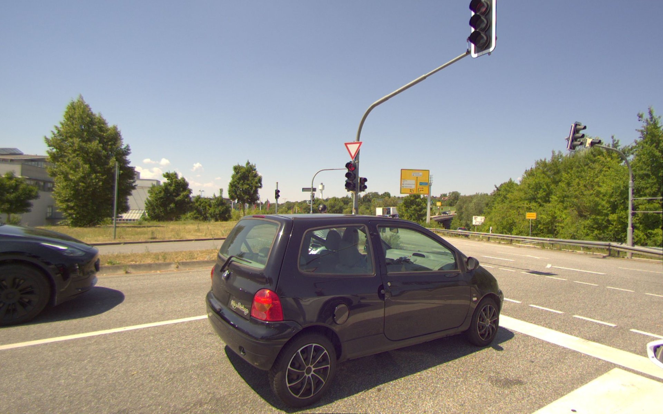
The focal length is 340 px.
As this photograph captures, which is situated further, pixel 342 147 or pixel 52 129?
pixel 52 129

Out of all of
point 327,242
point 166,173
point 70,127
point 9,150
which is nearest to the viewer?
point 327,242

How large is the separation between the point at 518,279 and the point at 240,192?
39218 millimetres

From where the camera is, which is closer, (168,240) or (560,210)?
(168,240)

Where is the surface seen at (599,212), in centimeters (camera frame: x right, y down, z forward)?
(2168, 23, 2772)

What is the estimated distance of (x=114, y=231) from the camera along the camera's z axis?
15859 millimetres

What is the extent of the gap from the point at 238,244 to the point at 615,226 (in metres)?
32.8

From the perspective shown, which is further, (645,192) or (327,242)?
(645,192)

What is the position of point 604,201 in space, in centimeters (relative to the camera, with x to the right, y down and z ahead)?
(2143, -60, 2689)

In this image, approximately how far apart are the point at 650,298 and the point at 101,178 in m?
27.1

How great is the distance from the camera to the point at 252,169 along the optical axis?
45.9 m

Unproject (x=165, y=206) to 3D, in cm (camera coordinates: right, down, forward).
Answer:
(-1990, -33, 4015)

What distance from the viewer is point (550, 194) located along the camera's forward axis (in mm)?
38157

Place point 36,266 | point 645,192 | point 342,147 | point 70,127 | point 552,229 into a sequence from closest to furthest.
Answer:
point 36,266, point 342,147, point 70,127, point 645,192, point 552,229

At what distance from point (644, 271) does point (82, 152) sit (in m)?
31.1

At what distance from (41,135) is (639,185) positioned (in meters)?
45.0

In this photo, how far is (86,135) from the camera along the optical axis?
22648 millimetres

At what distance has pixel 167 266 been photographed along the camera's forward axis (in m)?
7.69

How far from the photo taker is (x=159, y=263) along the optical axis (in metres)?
7.60

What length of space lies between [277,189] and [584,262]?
16.6 m

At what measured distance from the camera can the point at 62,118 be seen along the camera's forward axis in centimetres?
2255

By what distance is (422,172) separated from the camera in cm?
4979

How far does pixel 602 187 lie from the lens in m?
27.0
